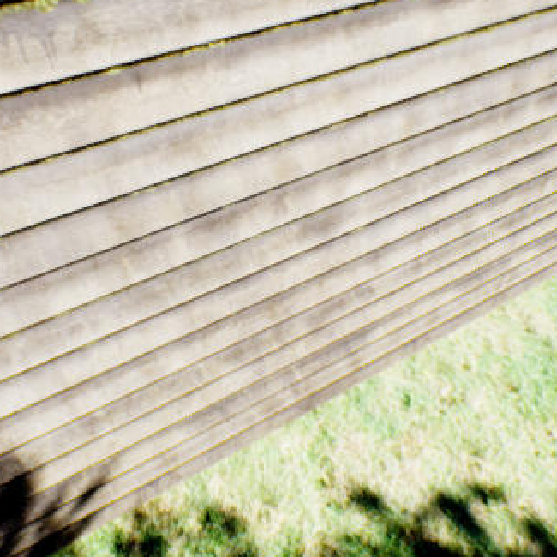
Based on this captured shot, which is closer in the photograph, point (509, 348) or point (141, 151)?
point (141, 151)

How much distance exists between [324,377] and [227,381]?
89cm

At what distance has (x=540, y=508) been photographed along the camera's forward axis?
12.0 feet

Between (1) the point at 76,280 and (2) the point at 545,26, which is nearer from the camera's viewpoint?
(1) the point at 76,280

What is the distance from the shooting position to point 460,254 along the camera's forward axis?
3.70m

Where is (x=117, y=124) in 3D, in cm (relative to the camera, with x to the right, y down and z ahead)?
(-52, -50, 167)

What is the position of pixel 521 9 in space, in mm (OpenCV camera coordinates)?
(1066, -1200, 2433)

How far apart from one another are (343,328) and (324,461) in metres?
0.93

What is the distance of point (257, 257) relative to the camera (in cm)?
253

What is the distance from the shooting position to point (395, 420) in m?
3.98

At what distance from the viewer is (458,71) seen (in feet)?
8.09

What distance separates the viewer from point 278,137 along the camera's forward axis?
6.92 ft

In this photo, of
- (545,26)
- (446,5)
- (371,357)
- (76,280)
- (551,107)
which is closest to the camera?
(76,280)

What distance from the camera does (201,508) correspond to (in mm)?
3492

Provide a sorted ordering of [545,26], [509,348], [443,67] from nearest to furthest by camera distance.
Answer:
[443,67]
[545,26]
[509,348]

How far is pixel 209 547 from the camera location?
3.35 meters

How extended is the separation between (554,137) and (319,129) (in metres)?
1.89

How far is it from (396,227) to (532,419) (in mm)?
1913

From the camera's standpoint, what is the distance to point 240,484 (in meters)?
3.61

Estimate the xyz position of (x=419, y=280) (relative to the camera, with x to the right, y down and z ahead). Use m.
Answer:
(0.87, -0.01, 3.61)

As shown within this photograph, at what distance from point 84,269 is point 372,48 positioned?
54.6 inches

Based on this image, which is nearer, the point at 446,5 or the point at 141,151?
the point at 141,151

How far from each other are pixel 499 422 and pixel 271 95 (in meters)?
3.03
